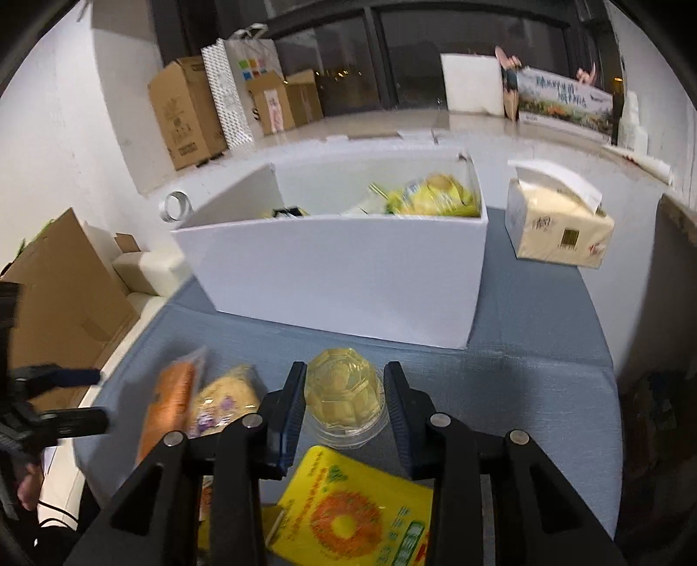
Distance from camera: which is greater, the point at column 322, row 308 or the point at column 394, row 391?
The point at column 322, row 308

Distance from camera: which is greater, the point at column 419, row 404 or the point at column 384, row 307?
The point at column 384, row 307

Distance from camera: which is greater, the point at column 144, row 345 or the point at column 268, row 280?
The point at column 144, row 345

